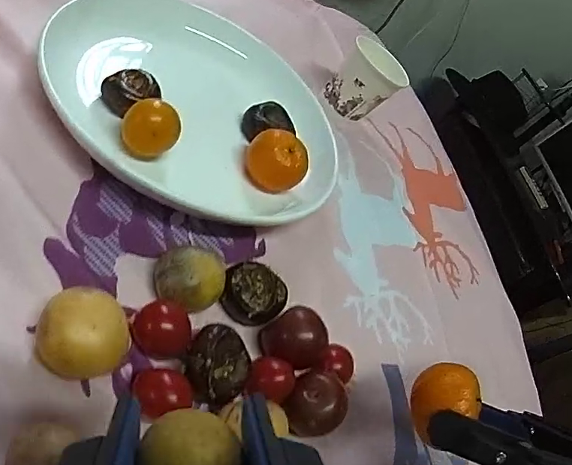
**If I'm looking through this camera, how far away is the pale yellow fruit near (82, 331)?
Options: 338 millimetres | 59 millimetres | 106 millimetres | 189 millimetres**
189 millimetres

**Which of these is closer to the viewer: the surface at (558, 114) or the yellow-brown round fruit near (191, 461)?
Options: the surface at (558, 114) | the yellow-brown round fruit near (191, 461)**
the yellow-brown round fruit near (191, 461)

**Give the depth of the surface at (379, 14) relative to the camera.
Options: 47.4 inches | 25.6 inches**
47.4 inches

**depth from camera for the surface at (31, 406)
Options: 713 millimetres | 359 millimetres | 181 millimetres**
181 millimetres

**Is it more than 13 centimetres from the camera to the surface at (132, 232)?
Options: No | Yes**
Yes

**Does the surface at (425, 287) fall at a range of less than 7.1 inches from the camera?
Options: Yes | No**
No

